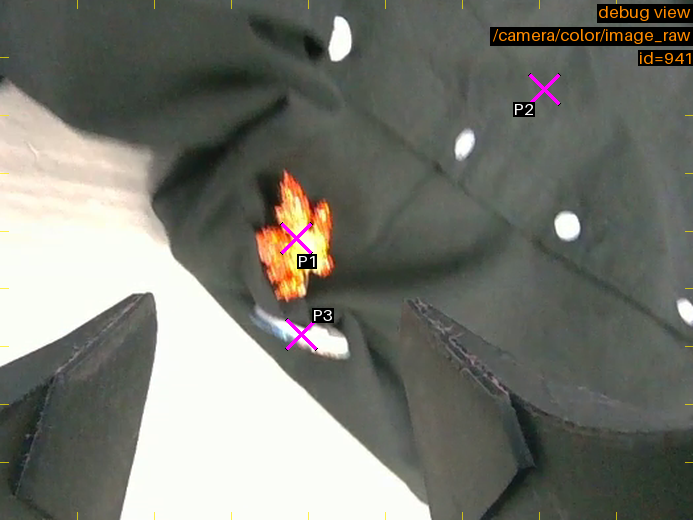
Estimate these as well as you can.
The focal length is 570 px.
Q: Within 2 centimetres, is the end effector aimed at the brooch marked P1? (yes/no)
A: No.
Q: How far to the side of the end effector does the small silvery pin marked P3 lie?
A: Right 0.9 centimetres.
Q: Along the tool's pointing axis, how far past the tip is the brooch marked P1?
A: Approx. 5.9 centimetres.
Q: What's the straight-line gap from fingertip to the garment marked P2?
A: Approx. 19.3 centimetres.
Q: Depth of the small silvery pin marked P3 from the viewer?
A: Approx. 21.7 centimetres.
